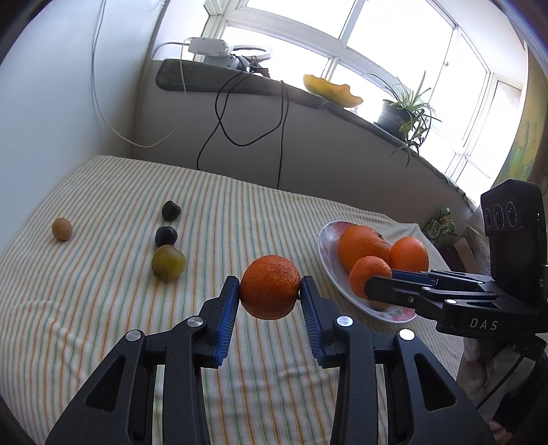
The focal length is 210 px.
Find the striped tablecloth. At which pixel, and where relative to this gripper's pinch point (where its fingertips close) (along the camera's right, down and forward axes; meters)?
(103,308), offset (-0.141, 0.034, -0.004)

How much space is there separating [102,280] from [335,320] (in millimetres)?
194

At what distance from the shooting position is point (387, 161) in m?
0.573

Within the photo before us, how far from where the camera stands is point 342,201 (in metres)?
0.657

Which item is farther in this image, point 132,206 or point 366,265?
point 132,206

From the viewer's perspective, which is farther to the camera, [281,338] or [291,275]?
[281,338]

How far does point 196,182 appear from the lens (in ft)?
1.032

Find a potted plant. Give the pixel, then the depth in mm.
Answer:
[407, 113], 454 mm

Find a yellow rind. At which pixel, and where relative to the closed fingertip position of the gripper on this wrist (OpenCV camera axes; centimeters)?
[332,89], offset (16.1, -38.7, 30.7)

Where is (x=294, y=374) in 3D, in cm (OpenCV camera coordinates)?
(2.1, 12.2, 14.3)

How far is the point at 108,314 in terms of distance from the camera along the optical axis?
0.413 ft

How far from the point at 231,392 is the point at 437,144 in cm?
208.1

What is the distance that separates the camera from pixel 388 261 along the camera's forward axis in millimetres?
237

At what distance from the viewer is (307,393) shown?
5.19 inches

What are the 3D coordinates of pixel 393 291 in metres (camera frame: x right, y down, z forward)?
(0.084, 0.044, 0.121)

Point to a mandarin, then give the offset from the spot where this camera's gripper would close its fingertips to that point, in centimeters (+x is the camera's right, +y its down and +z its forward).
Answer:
[269, 274], offset (0.0, -1.0, -2.1)

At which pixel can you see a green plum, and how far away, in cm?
[168,263], 16.9 cm

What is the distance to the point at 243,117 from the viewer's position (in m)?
0.455

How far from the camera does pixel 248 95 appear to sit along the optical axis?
1.380 ft

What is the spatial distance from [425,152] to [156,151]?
1901mm

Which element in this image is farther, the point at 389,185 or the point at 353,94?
the point at 389,185

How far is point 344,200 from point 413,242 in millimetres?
438

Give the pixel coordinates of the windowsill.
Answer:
(307,96)
